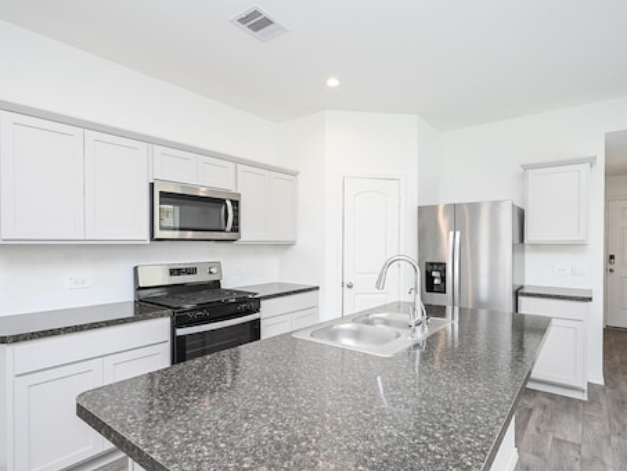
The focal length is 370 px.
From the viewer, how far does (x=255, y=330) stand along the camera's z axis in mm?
2944

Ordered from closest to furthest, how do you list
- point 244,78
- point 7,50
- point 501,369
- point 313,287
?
point 501,369 → point 7,50 → point 244,78 → point 313,287

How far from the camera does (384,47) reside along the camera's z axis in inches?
101

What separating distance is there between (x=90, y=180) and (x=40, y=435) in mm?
1452

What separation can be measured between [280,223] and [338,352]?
243cm

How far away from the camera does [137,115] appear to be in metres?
3.03

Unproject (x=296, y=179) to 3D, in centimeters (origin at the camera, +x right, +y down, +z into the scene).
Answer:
(-15, -59, 391)

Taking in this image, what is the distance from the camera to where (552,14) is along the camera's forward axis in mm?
2099

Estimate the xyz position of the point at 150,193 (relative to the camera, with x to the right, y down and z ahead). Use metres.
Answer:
(-1.15, -0.30, 2.72)

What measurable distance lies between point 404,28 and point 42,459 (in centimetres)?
320

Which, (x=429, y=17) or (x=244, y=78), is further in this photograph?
(x=244, y=78)

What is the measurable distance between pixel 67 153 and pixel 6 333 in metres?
1.06

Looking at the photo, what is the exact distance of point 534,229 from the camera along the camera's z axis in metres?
3.35

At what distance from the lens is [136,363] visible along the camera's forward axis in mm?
2308

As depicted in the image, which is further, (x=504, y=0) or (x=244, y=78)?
(x=244, y=78)

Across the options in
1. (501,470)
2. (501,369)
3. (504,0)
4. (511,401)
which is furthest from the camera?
(504,0)

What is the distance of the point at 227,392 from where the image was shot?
1058 mm

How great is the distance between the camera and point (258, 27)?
7.75 ft

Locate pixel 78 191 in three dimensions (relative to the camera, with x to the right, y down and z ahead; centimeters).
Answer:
(-143, -26, 238)

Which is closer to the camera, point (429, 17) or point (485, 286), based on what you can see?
point (429, 17)

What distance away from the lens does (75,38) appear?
8.47 ft

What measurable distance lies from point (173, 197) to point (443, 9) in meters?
2.19

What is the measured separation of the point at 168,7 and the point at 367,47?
4.13ft
